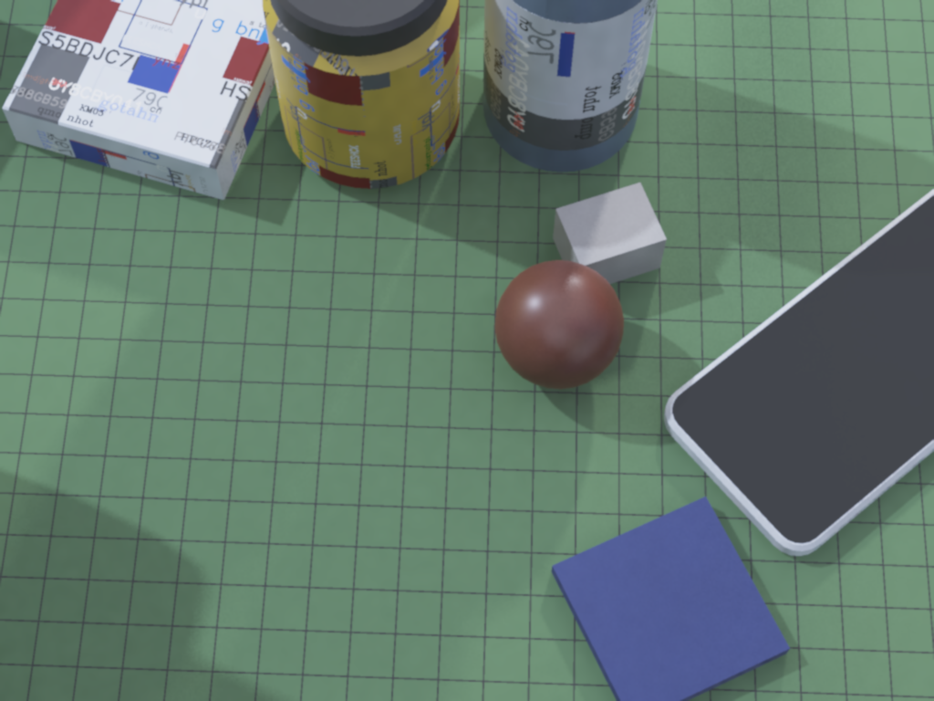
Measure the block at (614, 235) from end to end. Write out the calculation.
True span ≈ 3.6 cm
Opposite edges: (560, 253), (658, 222)
Apparent span = √((658 − 560)² + (253 − 222)²) = 103 px
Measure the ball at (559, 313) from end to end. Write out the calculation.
True span ≈ 4.2 cm
Opposite edges: (559, 260), (559, 388)
Apparent span = 388 − 260 = 128 px
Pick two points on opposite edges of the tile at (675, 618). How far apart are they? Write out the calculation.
True span ≈ 5.6 cm
Opposite edges: (631, 530), (710, 689)
Apparent span = √((710 − 631)² + (689 − 530)²) = 178 px
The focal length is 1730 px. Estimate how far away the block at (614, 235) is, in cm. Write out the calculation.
Distance = focal length × true span / apparent span = 1730 × 3.6 / 103 = 60.5 cm
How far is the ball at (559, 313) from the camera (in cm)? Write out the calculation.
Distance = focal length × true span / apparent span = 1730 × 4.2 / 128 = 56.8 cm
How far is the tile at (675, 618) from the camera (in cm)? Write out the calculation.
Distance = focal length × true span / apparent span = 1730 × 5.6 / 178 = 54.4 cm
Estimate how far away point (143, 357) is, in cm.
59.3
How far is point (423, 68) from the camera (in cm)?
55.9
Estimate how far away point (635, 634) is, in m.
0.546
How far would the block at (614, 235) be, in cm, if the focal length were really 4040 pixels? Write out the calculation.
Distance = focal length × true span / apparent span = 4040 × 3.6 / 103 = 141.2 cm
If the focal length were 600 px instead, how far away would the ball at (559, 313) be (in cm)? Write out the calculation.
Distance = focal length × true span / apparent span = 600 × 4.2 / 128 = 19.7 cm
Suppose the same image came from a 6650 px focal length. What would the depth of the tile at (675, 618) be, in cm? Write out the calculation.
Distance = focal length × true span / apparent span = 6650 × 5.6 / 178 = 209.2 cm
